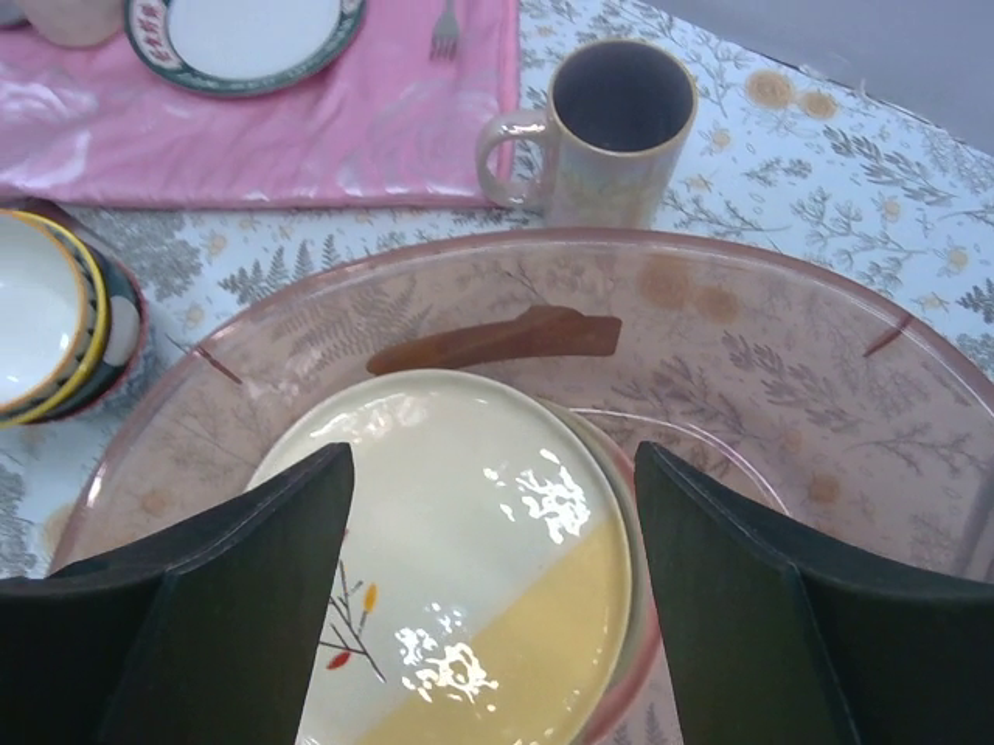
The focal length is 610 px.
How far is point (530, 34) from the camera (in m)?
0.513
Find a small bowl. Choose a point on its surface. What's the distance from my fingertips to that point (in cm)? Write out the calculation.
Where the fingertips would meet: pixel (491, 457), depth ~ 14.9 cm
Small bowl: pixel (50, 286), depth ~ 32.7 cm
Ahead = object depth - fingertip depth = 32.7 - 14.9 = 17.8 cm
Right of the fingertips ~ -24.1 cm
Down from the fingertips ~ -7.0 cm
Total distance = sqrt(ahead**2 + right**2 + down**2) = sqrt(17.8**2 + (-24.1)**2 + (-7.0)**2) = 30.8 cm
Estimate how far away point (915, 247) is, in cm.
44.8
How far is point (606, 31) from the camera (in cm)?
51.4
